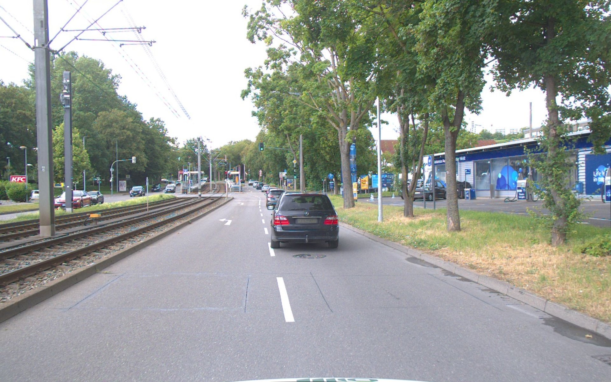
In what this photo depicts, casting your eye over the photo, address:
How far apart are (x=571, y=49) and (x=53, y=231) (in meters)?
14.7

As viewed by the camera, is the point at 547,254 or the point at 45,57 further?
the point at 45,57

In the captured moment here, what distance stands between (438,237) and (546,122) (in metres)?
3.76

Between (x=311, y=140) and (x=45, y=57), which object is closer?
(x=45, y=57)

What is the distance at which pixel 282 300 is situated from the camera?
732cm

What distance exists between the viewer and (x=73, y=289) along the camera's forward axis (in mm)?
7669

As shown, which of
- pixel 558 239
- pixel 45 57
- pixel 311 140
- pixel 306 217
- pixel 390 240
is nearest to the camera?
pixel 558 239

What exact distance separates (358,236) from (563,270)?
9.40 meters

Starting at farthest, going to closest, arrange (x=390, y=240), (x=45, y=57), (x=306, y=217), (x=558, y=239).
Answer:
(x=45, y=57), (x=390, y=240), (x=306, y=217), (x=558, y=239)

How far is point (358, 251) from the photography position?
13.1 metres

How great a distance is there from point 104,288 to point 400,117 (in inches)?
559

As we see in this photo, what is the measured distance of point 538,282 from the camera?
24.3 feet

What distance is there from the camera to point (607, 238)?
9.01 m

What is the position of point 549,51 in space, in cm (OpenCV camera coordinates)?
(449, -244, 966)

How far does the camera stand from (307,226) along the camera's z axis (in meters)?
12.3

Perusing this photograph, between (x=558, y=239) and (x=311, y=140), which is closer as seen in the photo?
(x=558, y=239)

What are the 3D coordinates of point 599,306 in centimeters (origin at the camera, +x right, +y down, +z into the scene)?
(334, 131, 594)

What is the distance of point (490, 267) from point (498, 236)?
3.19m

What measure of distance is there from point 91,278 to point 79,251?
14.5 ft

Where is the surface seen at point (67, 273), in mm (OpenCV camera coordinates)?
(-4145, 1388, 8760)

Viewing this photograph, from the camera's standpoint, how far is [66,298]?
716 cm

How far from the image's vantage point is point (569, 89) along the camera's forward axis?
1035cm

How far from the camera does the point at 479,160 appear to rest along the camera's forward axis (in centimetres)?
4885
